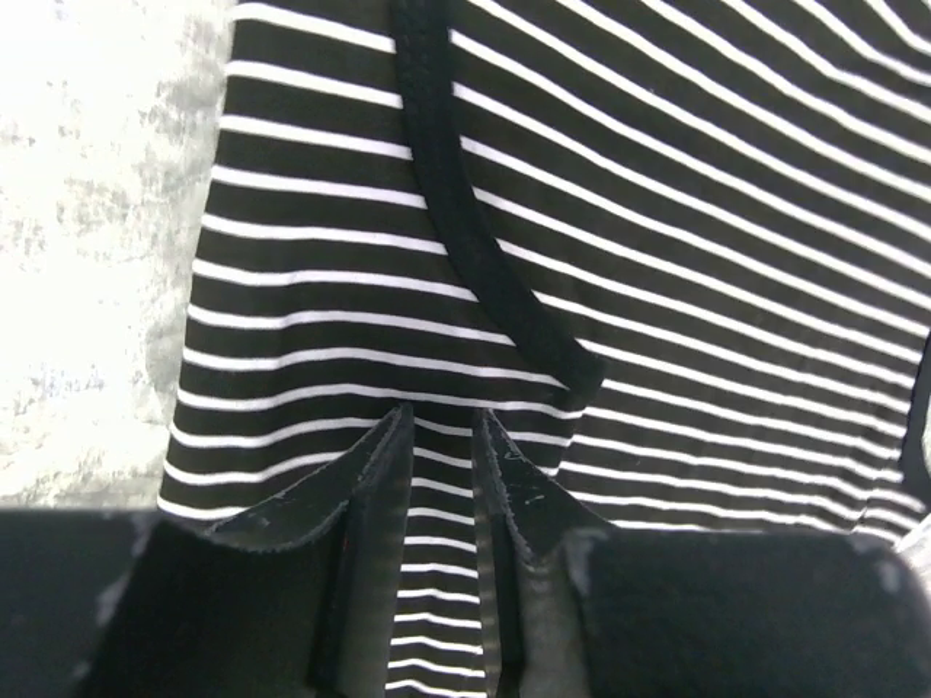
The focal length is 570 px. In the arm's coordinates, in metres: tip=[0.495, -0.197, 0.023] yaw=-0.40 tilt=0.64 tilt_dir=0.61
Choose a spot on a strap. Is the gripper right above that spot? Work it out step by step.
Strap: pixel (550, 349)
Spot straight below the gripper: (429, 405)
Offset right in the picture ≈ 0.036 m
Offset up in the picture ≈ 0.013 m
Picture right, in the arm's axes = (cos(yaw), sin(yaw)) = (cos(-0.40), sin(-0.40)) = (0.921, -0.389)
Picture up, in the arm's axes = (-sin(yaw), cos(yaw)) = (0.389, 0.921)
Move = offset right × picture right + offset up × picture up = 0.036 × (0.921, -0.389) + 0.013 × (0.389, 0.921) = (0.038, -0.002) m
Goal = tip + move = (0.495, -0.197) + (0.038, -0.002) = (0.533, -0.199) m
Distance to move = √(0.038² + (-0.002)²) = 0.038 m
Lined up (within 0.02 m)? 0.038 ≥ 0.02, so no
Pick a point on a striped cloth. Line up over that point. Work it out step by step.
Striped cloth: pixel (700, 173)
Spot straight below the gripper: (429, 405)
Offset right in the picture ≈ 0.076 m
Offset up in the picture ≈ 0.061 m
Picture right, in the arm's axes = (cos(yaw), sin(yaw)) = (cos(-0.40), sin(-0.40)) = (0.921, -0.389)
Picture up, in the arm's axes = (-sin(yaw), cos(yaw)) = (0.389, 0.921)
Move = offset right × picture right + offset up × picture up = 0.076 × (0.921, -0.389) + 0.061 × (0.389, 0.921) = (0.094, 0.027) m
Goal = tip + move = (0.495, -0.197) + (0.094, 0.027) = (0.589, -0.170) m
Distance to move = √(0.094² + 0.027²) = 0.098 m
Already lined up (within 0.02 m)? 0.098 ≥ 0.02, so no
